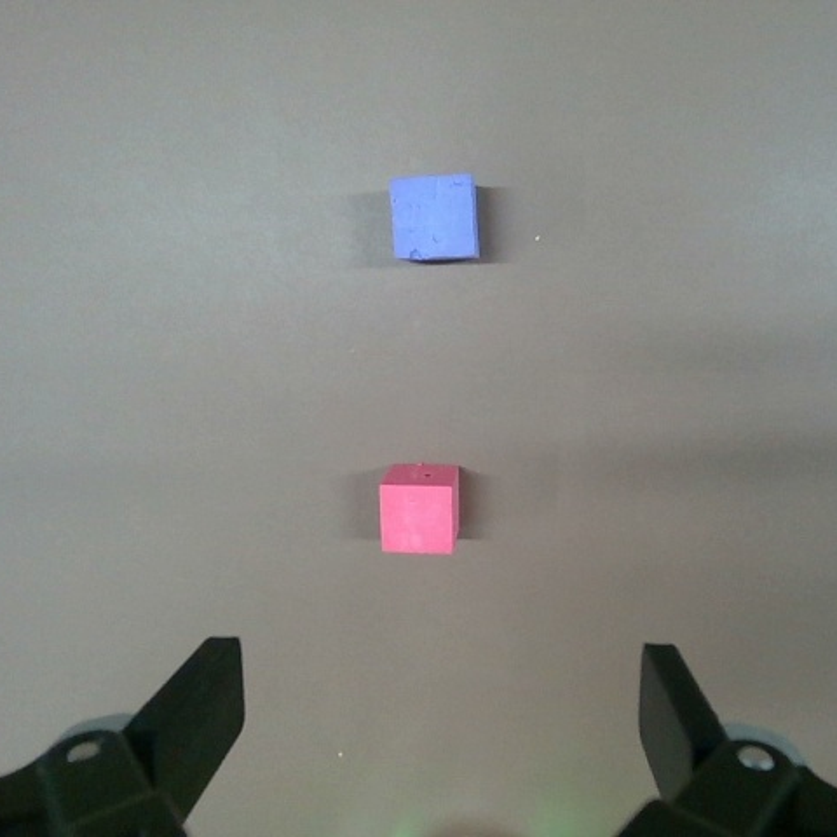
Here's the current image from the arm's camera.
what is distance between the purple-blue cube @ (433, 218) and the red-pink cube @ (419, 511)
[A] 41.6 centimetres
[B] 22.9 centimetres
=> B
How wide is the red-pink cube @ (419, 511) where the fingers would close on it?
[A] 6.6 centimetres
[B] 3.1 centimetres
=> A
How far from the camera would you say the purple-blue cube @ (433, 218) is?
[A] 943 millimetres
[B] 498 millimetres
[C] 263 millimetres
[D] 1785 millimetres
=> B
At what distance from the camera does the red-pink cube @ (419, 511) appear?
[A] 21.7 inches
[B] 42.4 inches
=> A
